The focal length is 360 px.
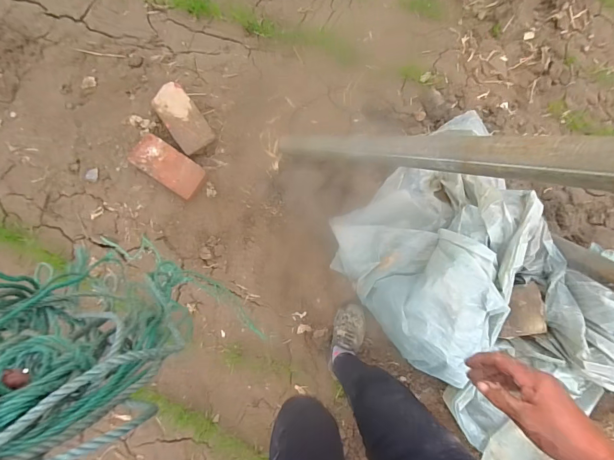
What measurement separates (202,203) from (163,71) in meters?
0.459

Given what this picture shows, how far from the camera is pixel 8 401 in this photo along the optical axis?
0.816ft

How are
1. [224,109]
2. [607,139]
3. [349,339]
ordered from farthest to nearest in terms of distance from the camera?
[224,109]
[349,339]
[607,139]

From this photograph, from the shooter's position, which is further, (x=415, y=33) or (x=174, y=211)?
(x=415, y=33)

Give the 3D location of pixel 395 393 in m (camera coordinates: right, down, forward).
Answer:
(0.164, 0.304, 0.673)

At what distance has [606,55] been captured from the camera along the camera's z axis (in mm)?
1216

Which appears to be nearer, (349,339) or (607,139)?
(607,139)

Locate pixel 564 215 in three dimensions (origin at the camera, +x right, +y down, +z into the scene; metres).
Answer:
(0.817, -0.046, 1.146)

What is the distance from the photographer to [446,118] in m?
1.175

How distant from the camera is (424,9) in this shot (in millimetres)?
1234

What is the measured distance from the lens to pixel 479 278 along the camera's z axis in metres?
0.856

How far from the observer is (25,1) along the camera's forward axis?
1.211 m

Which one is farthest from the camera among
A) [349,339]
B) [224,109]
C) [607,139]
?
[224,109]

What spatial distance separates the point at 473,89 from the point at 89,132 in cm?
122.9

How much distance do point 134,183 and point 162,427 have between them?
74.1cm

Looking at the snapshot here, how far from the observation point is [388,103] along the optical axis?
1.211 metres

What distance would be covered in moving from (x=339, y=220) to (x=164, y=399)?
75.7 centimetres

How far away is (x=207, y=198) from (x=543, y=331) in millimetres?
985

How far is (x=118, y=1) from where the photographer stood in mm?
1228

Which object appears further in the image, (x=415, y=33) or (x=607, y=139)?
(x=415, y=33)

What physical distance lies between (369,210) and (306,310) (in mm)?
363

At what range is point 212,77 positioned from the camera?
118.6 cm

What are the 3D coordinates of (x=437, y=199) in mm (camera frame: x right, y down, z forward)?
(396, -94, 1094)
